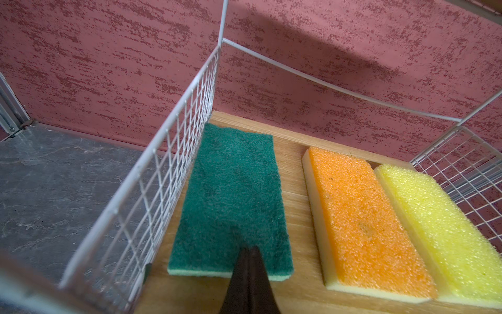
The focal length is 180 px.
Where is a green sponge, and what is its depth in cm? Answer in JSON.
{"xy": [230, 190], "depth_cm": 12.8}
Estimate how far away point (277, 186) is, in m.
0.140
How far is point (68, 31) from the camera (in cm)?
30.9
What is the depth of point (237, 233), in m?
0.109
